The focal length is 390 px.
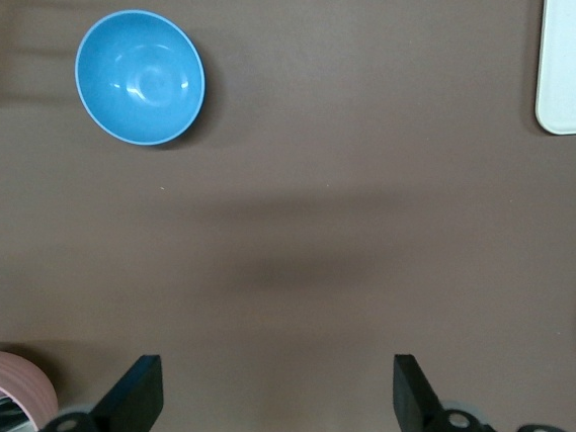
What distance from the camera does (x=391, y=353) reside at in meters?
0.54

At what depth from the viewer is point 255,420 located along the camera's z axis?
1.879ft

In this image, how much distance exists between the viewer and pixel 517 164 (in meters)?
0.47

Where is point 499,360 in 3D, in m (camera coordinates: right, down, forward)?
(0.299, 0.205, 0.539)

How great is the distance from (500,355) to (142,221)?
1.709 ft

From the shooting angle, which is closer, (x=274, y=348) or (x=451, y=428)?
(x=451, y=428)

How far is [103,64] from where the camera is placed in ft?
1.40

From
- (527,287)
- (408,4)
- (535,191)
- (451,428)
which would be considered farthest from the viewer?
(527,287)

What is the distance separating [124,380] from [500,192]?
0.48m

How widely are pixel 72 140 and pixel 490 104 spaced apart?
19.86 inches

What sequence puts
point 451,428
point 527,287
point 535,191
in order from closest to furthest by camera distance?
point 451,428 < point 535,191 < point 527,287

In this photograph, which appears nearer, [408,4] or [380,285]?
[408,4]

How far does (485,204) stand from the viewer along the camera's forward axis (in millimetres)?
486

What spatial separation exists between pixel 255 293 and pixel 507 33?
0.44 m

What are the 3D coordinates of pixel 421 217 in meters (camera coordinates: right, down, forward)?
(0.170, 0.001, 0.492)

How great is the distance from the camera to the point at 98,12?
1.462ft

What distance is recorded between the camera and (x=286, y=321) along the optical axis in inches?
20.95

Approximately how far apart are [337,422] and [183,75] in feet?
1.69

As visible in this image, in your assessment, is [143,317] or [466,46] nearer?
[466,46]

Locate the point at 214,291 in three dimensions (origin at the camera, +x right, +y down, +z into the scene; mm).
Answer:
(-98, 101, 525)

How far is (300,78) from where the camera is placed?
456 millimetres

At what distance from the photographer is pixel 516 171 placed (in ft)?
1.56

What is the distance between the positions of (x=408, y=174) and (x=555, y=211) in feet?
0.65
